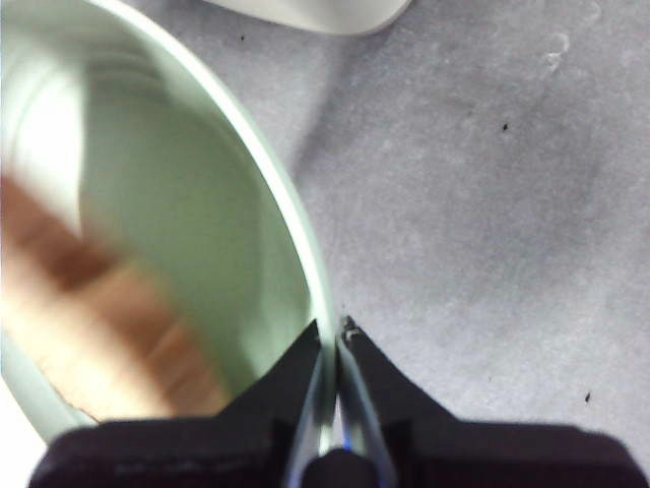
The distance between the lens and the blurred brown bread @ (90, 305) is 171 millimetres.
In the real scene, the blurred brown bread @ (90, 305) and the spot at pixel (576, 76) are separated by 286 millimetres, point to point.
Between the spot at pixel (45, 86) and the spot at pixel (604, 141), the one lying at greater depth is the spot at pixel (604, 141).
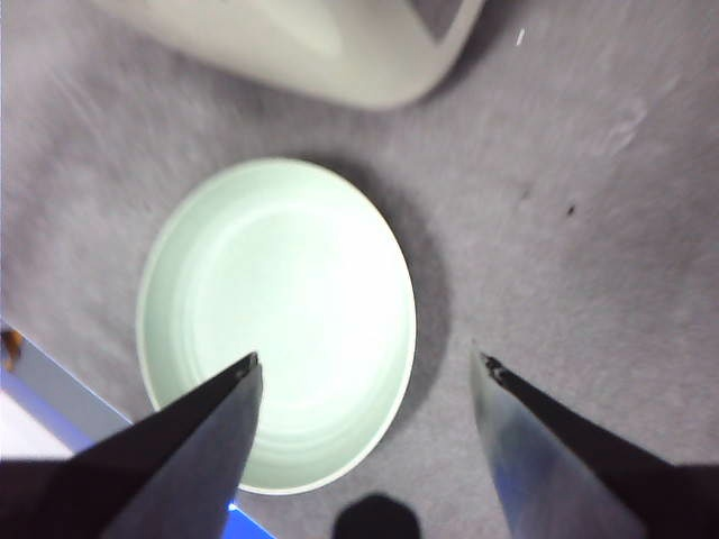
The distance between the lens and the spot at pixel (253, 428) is 125 millimetres.
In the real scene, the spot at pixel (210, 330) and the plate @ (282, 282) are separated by 71 millimetres, point to point.
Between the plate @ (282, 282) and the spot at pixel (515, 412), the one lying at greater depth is the plate @ (282, 282).
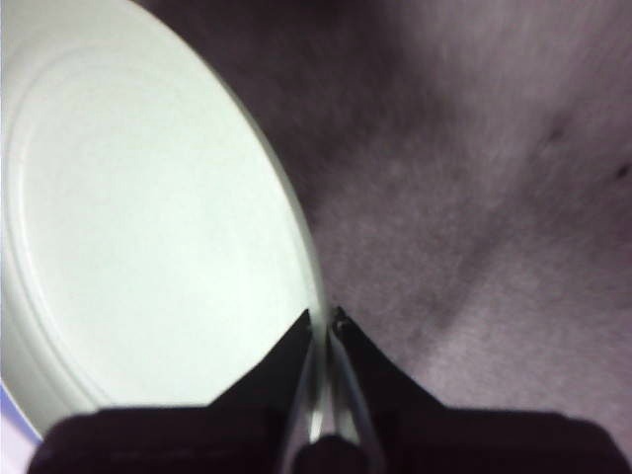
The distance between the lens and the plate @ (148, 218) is 169 millimetres.
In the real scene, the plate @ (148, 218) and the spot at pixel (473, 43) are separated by 135 millimetres, point to point.
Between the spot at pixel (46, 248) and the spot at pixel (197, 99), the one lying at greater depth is the spot at pixel (46, 248).
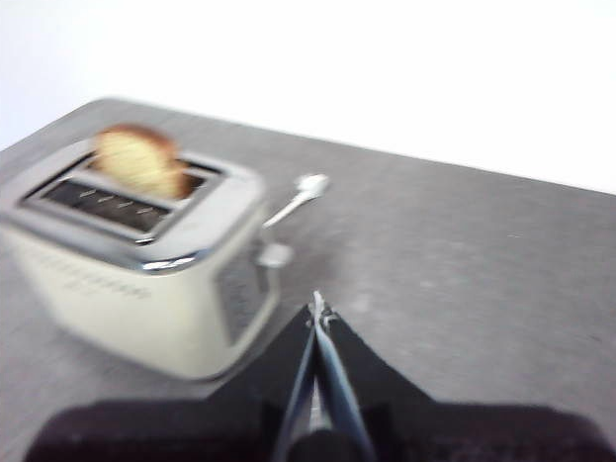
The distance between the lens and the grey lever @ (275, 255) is 434 millimetres.
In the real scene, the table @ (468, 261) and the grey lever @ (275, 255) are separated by 283 millimetres, point to point.
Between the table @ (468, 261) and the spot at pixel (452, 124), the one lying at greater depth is the spot at pixel (452, 124).
